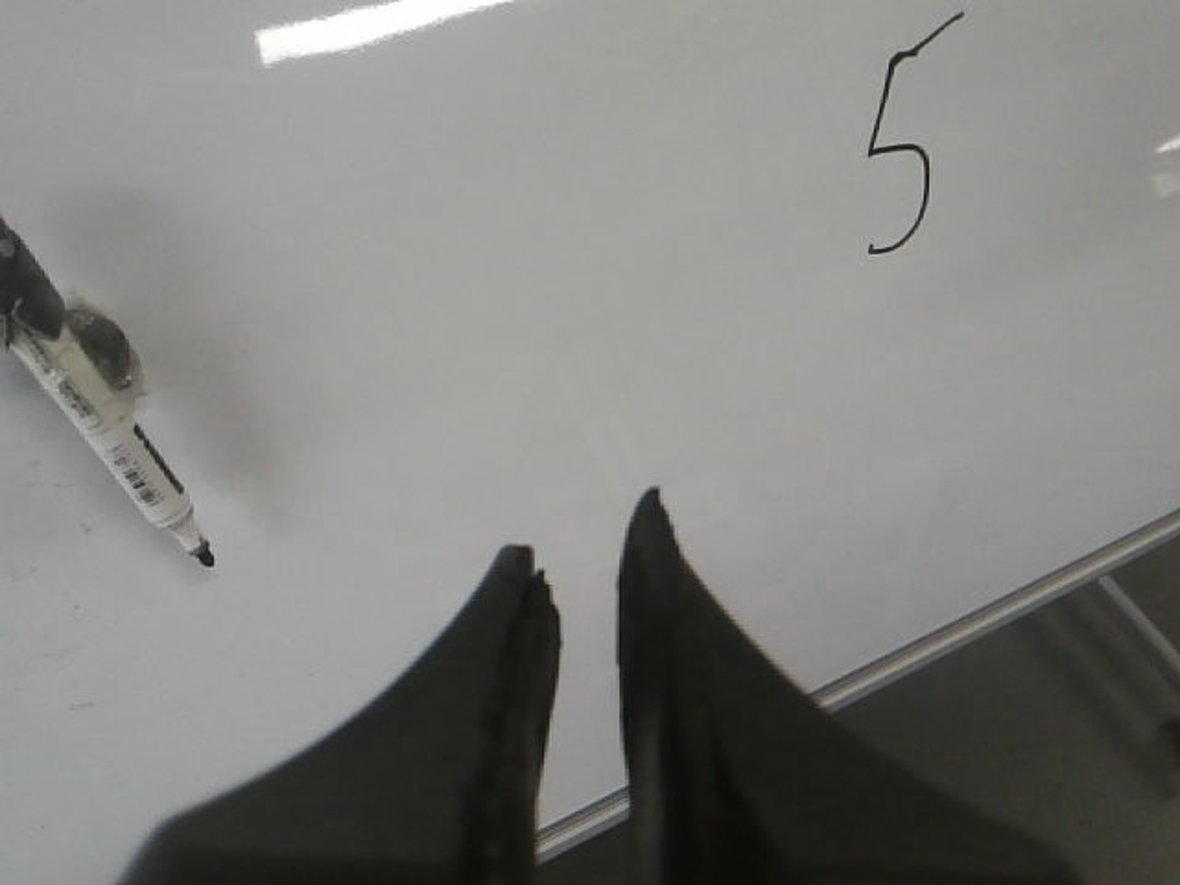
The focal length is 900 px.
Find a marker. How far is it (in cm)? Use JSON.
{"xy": [76, 351], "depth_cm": 27.8}
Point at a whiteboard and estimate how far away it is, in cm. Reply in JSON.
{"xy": [456, 284], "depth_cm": 33.6}
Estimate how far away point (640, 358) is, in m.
0.373
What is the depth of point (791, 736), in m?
0.073
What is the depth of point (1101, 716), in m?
1.177
